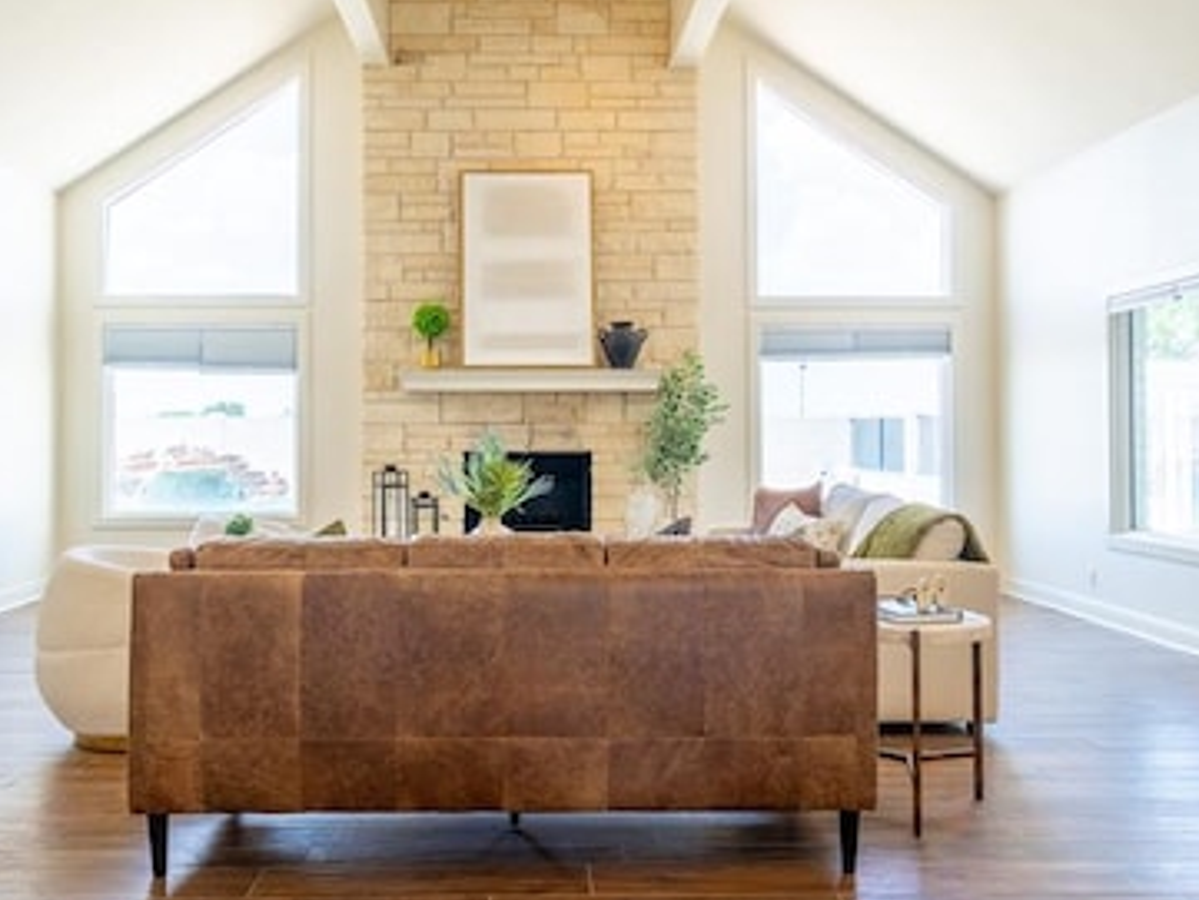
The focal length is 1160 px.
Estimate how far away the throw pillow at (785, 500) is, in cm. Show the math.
Opposite edges: (750, 511), (820, 509)
Actual size ≈ 40.7 cm
Apparent size = sqrt((820 - 750)^2 + (511 - 509)^2) = 70 px
Depth = focal length * actual size / apparent size = 1160 * 40.7 / 70 = 674.5 cm
